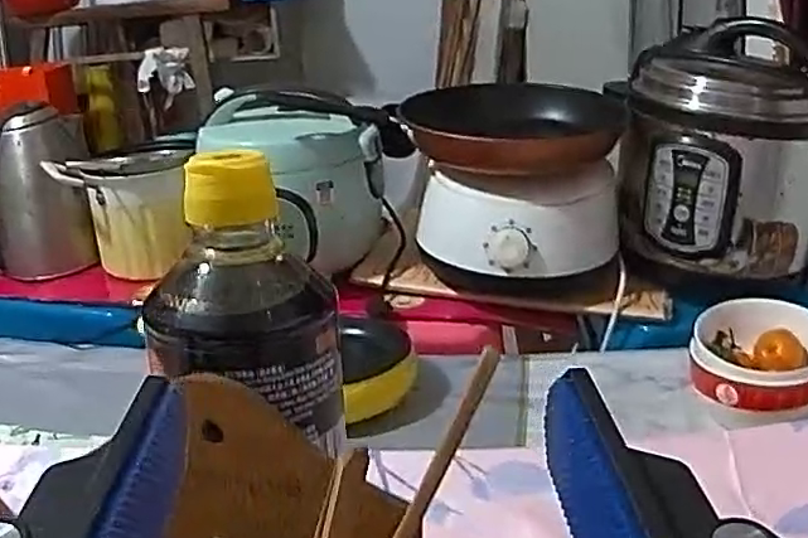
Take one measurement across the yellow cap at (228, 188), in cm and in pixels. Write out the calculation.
Physical size: about 3.2 cm
Edge pixels: (184, 188), (274, 188)
Size in pixels = 274 - 184 = 90 px
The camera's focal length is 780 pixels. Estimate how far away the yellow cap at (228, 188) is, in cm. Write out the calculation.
Distance = focal length * physical size / size in pixels = 780 * 3.2 / 90 = 27.7 cm
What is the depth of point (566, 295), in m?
0.800
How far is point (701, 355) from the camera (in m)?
0.537
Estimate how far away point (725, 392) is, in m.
0.510
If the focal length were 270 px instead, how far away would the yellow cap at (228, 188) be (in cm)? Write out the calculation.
Distance = focal length * physical size / size in pixels = 270 * 3.2 / 90 = 9.6 cm
